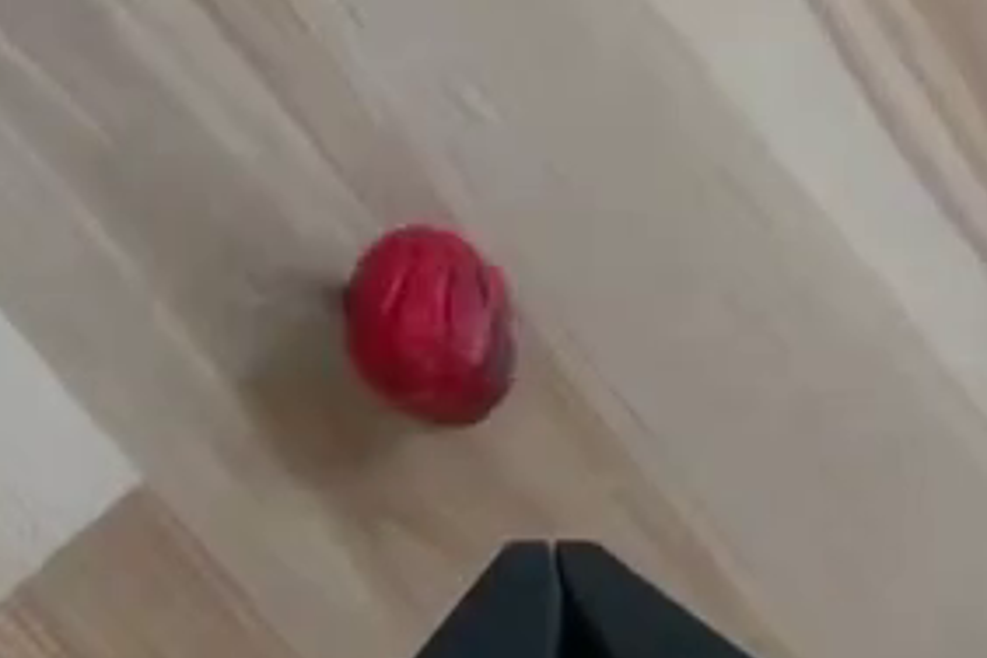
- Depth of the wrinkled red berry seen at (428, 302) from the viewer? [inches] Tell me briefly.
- The distance between the lens and the wrinkled red berry seen at (428, 302) is 5 inches.
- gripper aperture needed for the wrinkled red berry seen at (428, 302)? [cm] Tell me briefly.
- Measured across, the wrinkled red berry seen at (428, 302) comes to 2 centimetres.
